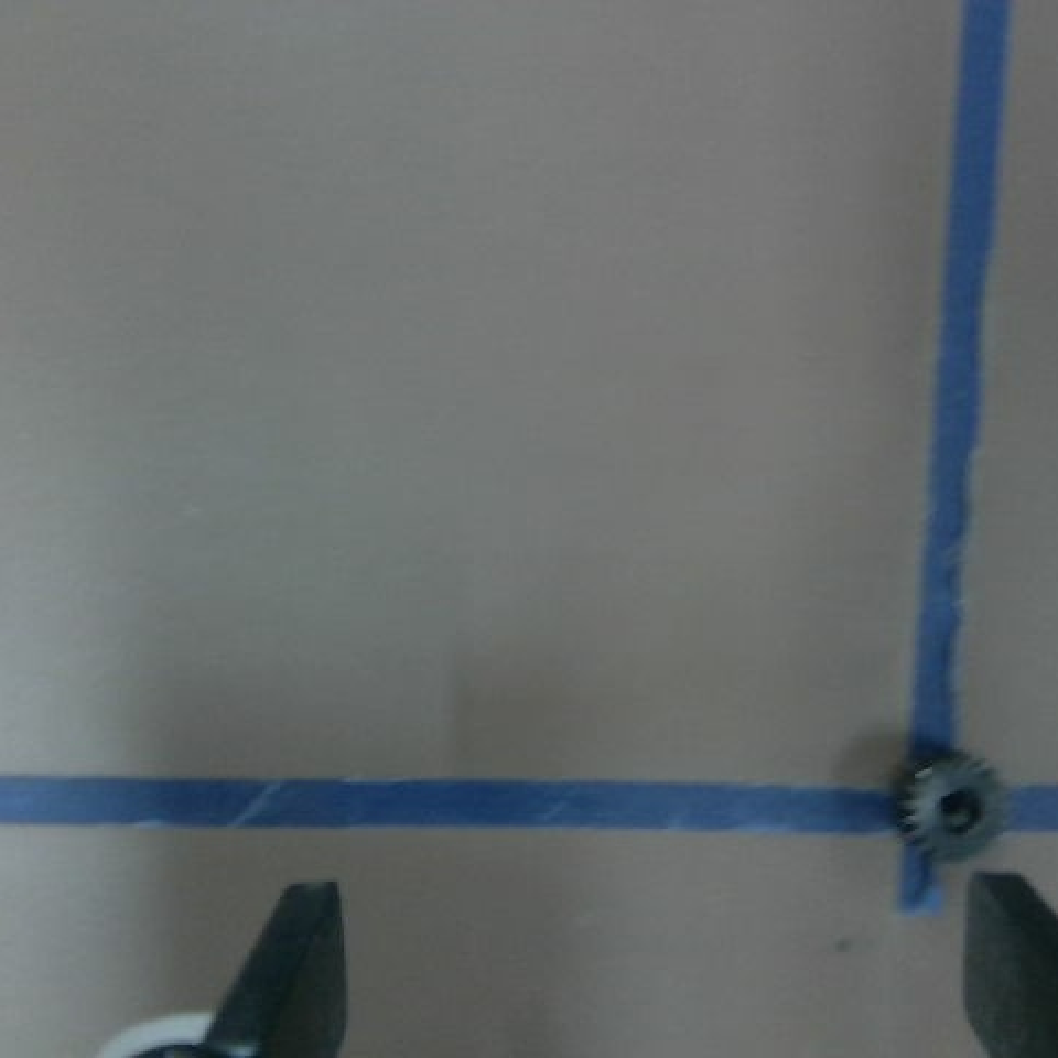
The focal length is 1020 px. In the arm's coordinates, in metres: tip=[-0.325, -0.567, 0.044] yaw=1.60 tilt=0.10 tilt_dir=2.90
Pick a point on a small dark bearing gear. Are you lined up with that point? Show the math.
Small dark bearing gear: pixel (951, 799)
Spot straight below the gripper: (624, 805)
Error right in the picture ≈ 0.067 m
Error up in the picture ≈ 0.000 m
Picture right, in the arm's axes = (cos(yaw), sin(yaw)) = (cos(1.60), sin(1.60)) = (-0.029, 1.000)
Picture up, in the arm's axes = (-sin(yaw), cos(yaw)) = (-1.000, -0.029)
Move = error right × picture right + error up × picture up = 0.067 × (-0.029, 1.000) + 0.000 × (-1.000, -0.029) = (-0.002, 0.067) m
Goal = tip + move = (-0.325, -0.567) + (-0.002, 0.067) = (-0.327, -0.500) m
Length of the move = √((-0.002)² + 0.067²) = 0.067 m
Lined up (within 0.02 m)? 0.067 ≥ 0.02, so no
